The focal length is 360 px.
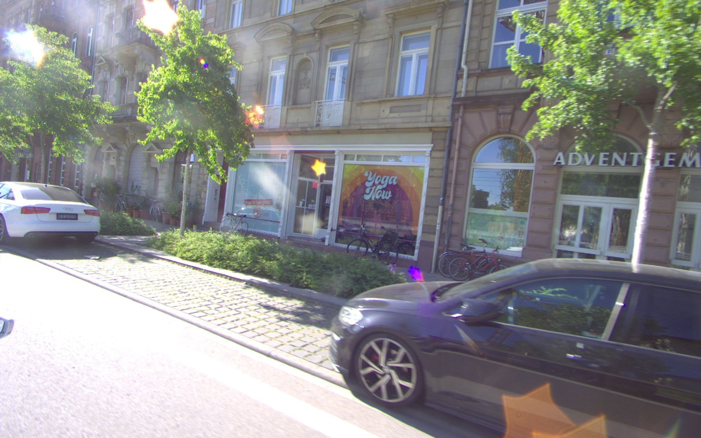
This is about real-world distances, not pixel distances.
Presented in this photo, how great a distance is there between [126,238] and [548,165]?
12.3 meters

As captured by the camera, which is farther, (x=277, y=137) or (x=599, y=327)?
(x=277, y=137)

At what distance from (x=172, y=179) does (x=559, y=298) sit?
62.4 feet

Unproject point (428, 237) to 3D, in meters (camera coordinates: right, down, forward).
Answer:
(2.32, 0.24, 11.00)

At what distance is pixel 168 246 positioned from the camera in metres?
9.15

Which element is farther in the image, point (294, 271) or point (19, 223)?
point (19, 223)

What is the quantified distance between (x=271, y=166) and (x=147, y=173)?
8679 mm

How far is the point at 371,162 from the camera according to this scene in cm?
1240

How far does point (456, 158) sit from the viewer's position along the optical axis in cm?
1048

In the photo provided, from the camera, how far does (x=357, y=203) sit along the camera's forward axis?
12734mm

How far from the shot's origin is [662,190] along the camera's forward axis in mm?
8105

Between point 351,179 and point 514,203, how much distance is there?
26.0 ft

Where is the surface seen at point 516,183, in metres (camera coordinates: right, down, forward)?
(7.33, -1.93, 16.01)

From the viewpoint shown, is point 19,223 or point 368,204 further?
point 368,204

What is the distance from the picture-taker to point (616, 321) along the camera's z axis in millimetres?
2332

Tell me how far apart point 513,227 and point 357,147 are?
5.59m

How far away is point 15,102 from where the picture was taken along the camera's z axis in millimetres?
13868

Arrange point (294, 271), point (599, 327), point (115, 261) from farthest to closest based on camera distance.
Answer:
point (115, 261) → point (294, 271) → point (599, 327)

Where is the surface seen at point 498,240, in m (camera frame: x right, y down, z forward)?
(4.21, 0.31, 10.35)

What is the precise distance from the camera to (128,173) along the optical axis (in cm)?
2104

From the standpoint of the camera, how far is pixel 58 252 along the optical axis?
27.2 ft

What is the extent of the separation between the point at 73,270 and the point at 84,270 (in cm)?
17

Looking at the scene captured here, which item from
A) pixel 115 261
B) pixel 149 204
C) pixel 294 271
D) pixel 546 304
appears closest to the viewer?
pixel 546 304
